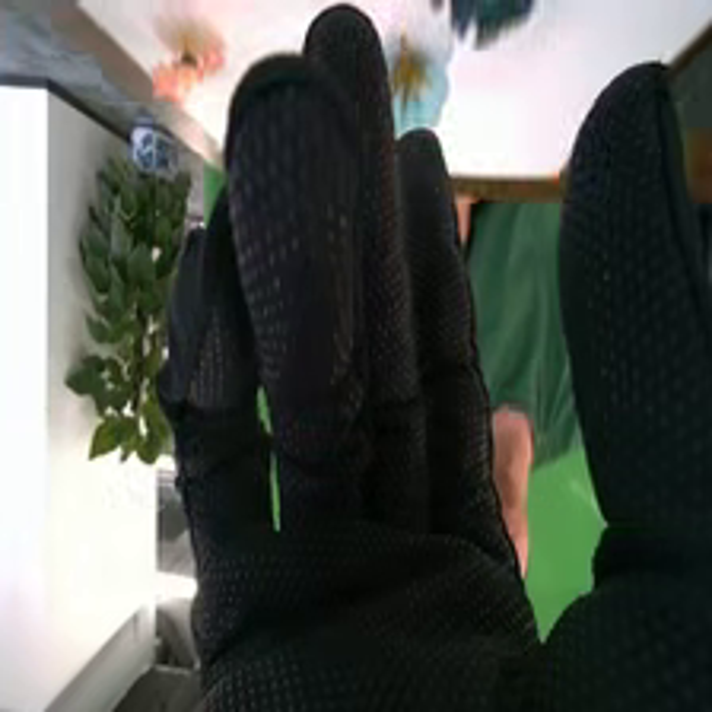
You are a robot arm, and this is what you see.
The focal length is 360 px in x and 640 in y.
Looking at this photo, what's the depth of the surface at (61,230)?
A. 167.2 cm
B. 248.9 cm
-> B
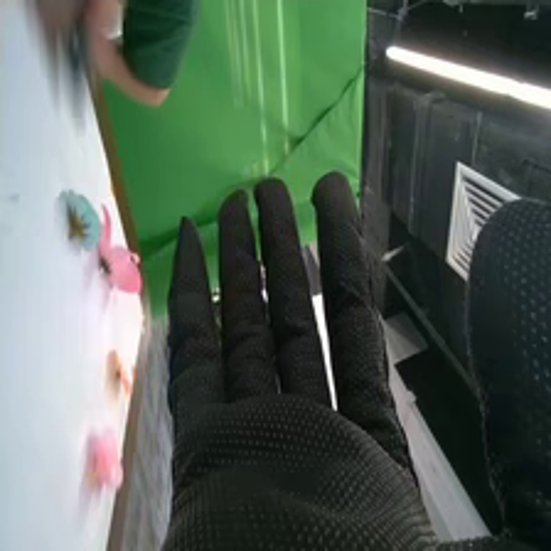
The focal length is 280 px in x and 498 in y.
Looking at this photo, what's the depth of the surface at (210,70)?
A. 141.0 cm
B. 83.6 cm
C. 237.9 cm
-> A
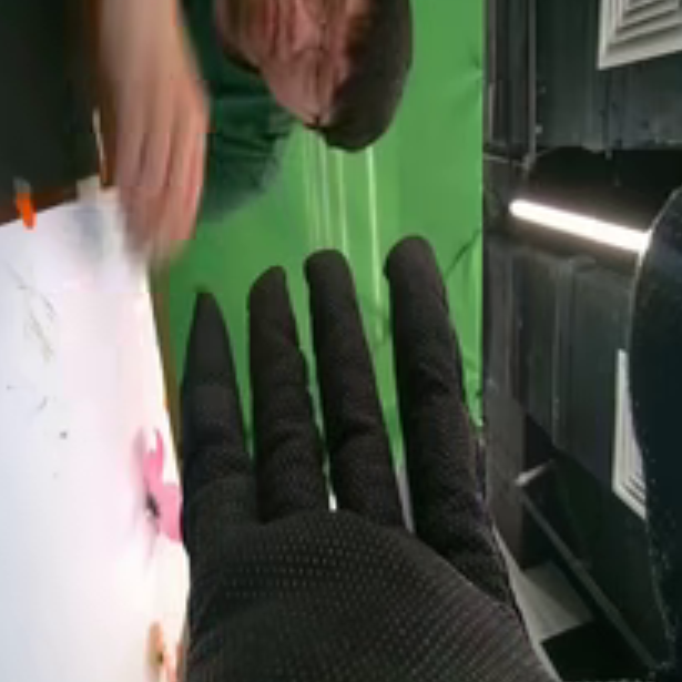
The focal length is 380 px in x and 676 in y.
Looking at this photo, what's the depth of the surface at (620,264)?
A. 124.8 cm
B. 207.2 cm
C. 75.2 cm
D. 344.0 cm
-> B
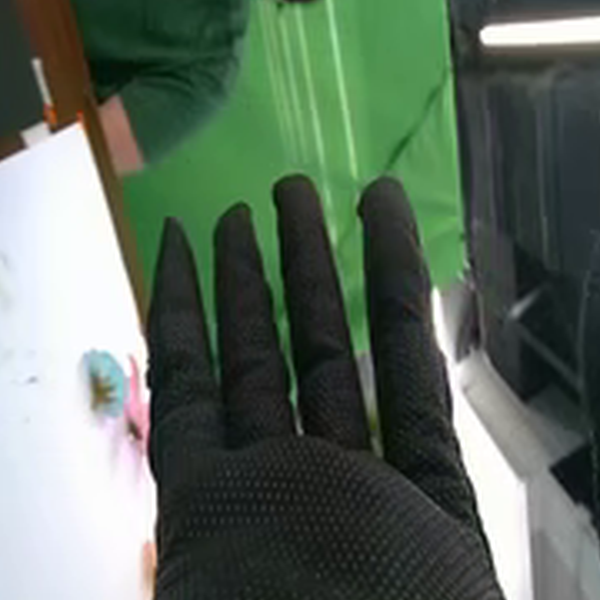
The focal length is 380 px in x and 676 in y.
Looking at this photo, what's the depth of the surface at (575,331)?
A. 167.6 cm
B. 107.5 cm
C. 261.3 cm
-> C
